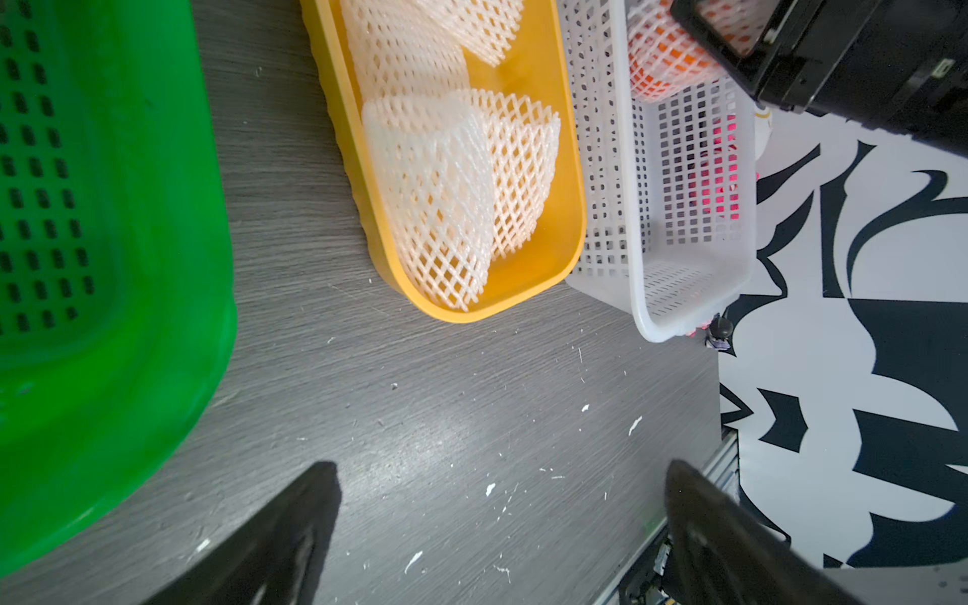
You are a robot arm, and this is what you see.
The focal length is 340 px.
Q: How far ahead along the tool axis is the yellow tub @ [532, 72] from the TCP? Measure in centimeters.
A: 22.1 centimeters.
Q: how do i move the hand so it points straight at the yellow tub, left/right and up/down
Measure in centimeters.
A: Right 2.9 centimeters, up 11.0 centimeters.
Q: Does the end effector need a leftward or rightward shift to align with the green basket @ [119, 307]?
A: Left.
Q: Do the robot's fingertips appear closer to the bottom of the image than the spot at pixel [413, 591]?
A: No.
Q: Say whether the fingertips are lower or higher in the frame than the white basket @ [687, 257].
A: Lower.
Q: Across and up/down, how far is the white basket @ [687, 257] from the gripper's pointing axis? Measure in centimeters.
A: Right 24.2 centimeters, down 6.7 centimeters.
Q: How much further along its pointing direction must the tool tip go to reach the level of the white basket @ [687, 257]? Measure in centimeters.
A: 33.0 centimeters.
